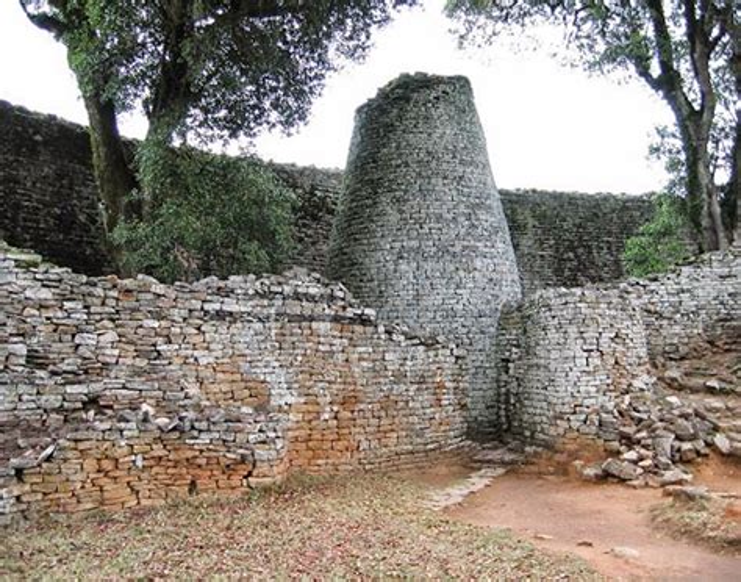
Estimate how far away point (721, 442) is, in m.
9.430
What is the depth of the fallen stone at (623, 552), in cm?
637.1
